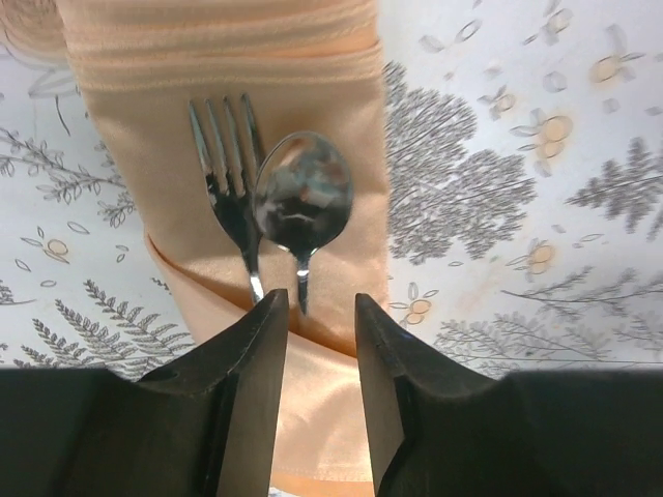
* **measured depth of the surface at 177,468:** 4.5 centimetres
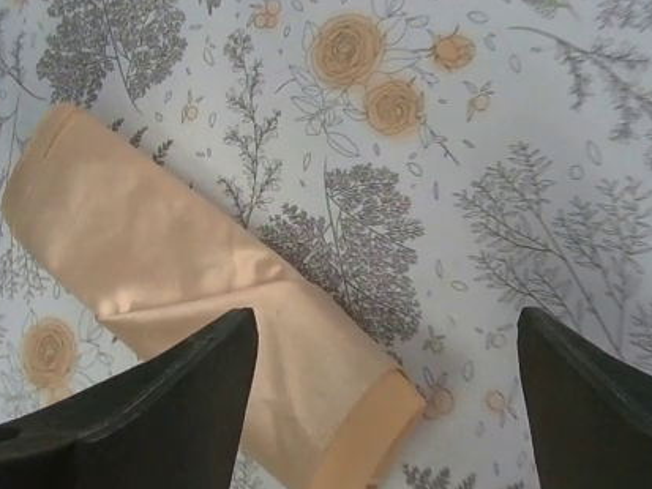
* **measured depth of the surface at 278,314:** 28.6 centimetres
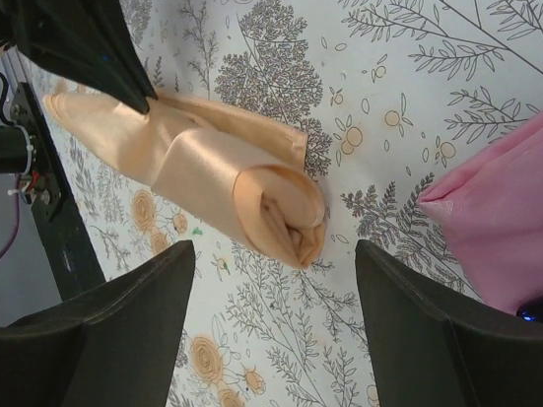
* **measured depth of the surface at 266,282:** 27.3 centimetres
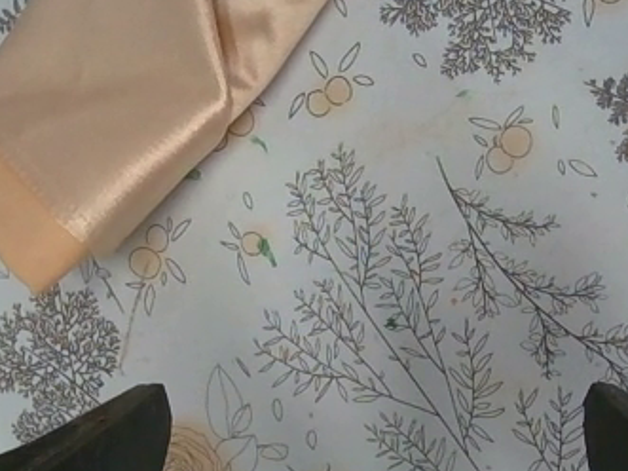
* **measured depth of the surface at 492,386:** 23.0 centimetres
